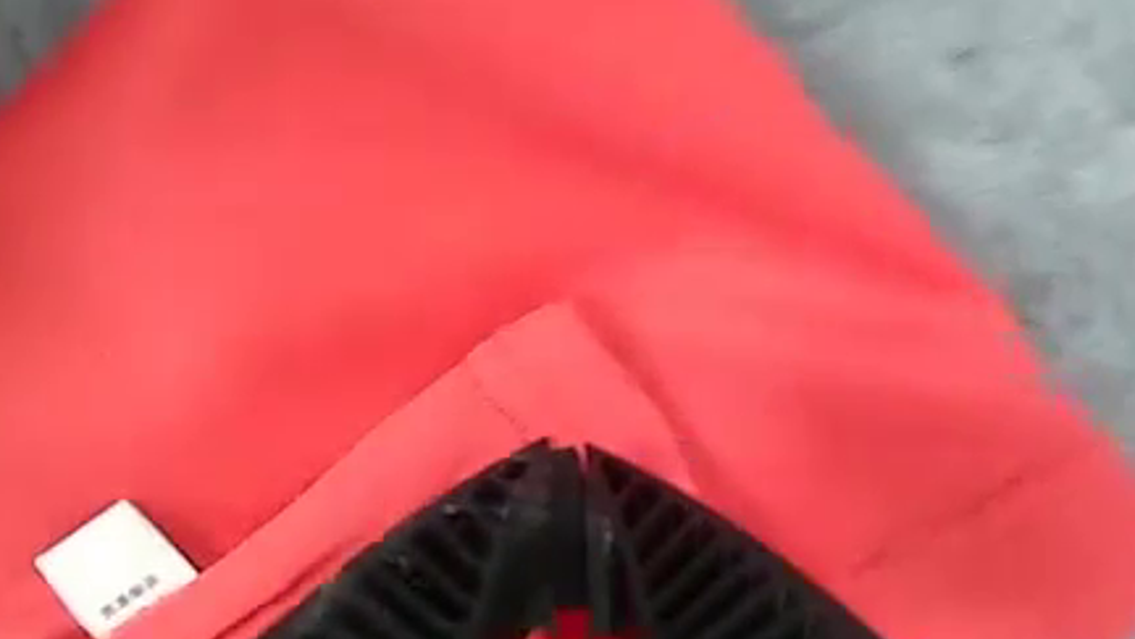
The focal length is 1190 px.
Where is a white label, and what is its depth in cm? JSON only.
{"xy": [109, 569], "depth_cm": 19.2}
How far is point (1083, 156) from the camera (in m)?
0.194
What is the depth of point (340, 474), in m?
0.191
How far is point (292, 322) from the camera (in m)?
0.184
